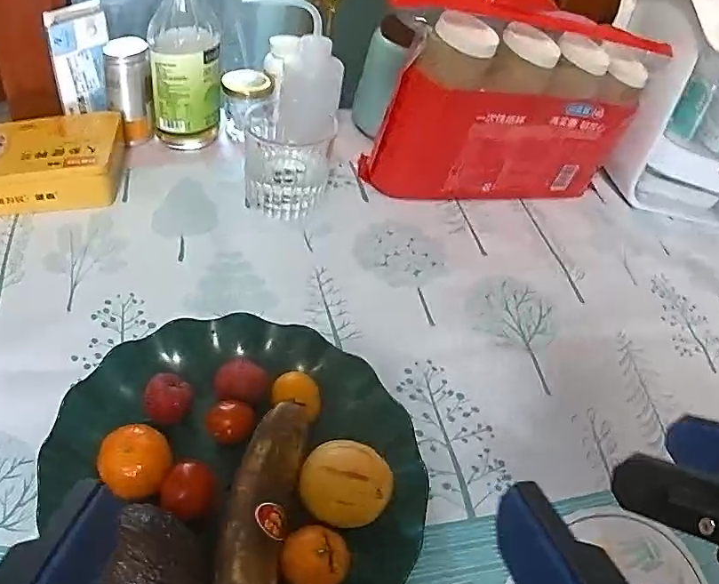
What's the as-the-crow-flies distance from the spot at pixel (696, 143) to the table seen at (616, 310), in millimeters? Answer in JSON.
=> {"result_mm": 259}
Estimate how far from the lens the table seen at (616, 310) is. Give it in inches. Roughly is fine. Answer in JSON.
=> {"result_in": 20}
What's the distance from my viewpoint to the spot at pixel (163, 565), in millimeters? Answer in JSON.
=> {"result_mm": 235}
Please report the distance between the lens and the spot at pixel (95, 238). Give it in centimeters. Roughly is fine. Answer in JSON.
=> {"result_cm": 45}
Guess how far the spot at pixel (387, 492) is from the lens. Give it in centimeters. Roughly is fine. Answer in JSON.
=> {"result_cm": 31}
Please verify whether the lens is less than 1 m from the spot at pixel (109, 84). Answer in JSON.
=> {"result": true}
